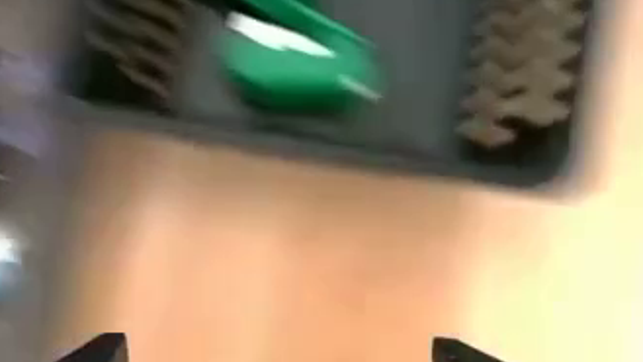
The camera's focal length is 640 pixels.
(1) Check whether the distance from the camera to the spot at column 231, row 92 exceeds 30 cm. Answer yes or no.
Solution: No
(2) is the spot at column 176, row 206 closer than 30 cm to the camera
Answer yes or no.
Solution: Yes
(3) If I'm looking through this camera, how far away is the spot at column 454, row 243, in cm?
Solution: Approximately 18.9 cm
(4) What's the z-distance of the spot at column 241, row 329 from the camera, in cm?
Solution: Approximately 18.0 cm
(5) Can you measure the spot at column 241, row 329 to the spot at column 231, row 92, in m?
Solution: Approximately 0.069 m
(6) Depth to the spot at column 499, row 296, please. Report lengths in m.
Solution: Approximately 0.187 m
